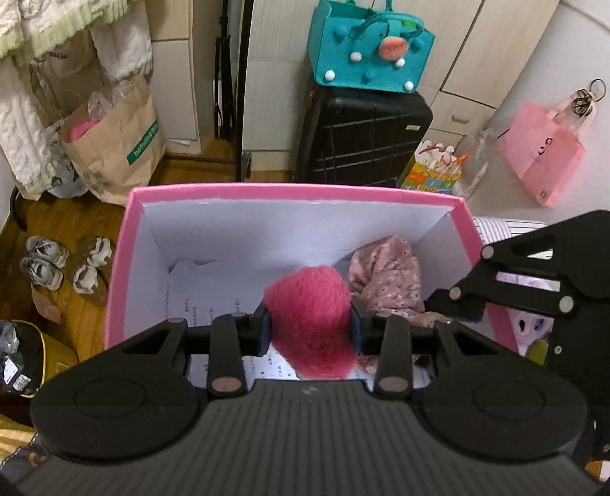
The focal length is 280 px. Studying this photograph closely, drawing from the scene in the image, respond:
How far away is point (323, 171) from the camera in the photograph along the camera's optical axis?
85.4cm

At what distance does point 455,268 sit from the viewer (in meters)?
0.178

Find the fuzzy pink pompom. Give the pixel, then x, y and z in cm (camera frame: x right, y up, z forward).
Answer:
(311,305), at (0.1, -3.0, 12.1)

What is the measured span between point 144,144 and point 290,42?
0.537m

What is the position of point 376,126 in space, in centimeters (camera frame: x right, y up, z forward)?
(18.7, 29.8, 72.3)

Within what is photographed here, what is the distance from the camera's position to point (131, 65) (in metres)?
0.637

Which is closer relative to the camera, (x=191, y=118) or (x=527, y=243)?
(x=527, y=243)

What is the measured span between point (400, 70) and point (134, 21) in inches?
30.57

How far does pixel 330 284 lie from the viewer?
12.9 cm

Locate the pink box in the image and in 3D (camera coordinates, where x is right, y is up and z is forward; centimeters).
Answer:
(118, 263), at (-8.5, -1.3, 10.7)

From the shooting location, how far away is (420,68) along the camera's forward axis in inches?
24.51

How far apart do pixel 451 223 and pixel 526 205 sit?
0.993 m

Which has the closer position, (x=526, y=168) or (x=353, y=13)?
(x=353, y=13)

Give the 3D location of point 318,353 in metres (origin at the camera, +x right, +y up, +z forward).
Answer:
(0.005, -0.052, 0.118)

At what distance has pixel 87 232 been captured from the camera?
85.8 cm

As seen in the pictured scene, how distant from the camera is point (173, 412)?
0.046 m

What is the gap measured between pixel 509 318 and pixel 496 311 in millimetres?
10

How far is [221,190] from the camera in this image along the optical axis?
14.2cm

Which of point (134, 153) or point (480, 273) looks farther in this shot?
point (134, 153)
